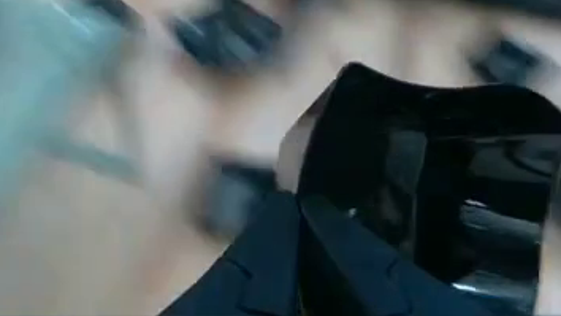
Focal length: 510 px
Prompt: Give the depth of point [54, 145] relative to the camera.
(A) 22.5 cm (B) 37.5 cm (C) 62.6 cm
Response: B

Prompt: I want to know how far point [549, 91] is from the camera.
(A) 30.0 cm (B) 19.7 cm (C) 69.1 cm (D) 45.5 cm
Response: D

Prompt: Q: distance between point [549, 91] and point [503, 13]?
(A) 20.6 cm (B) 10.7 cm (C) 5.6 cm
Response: B

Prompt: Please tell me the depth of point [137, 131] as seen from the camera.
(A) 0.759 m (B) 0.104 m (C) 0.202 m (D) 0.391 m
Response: D

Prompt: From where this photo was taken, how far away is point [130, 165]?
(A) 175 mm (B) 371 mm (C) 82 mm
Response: B

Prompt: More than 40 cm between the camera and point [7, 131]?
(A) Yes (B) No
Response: B

